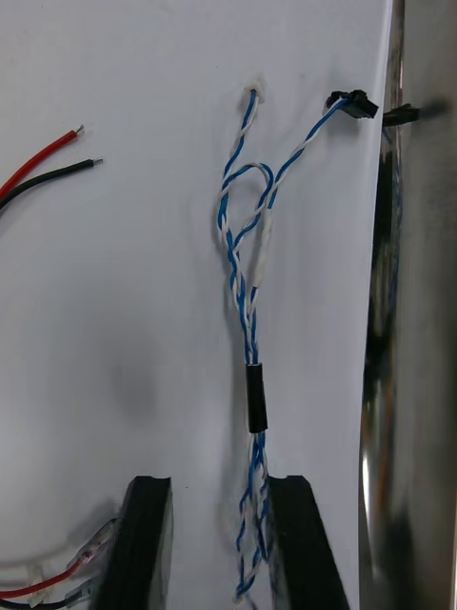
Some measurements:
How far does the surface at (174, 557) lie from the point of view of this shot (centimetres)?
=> Around 13.5 centimetres
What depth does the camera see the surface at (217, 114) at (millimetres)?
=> Around 110 millimetres
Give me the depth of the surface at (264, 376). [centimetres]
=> Around 12.6 centimetres
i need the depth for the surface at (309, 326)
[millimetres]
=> Around 125 millimetres
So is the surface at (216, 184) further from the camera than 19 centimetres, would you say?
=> No
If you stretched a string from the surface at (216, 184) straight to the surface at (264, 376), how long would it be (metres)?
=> Around 0.064 metres
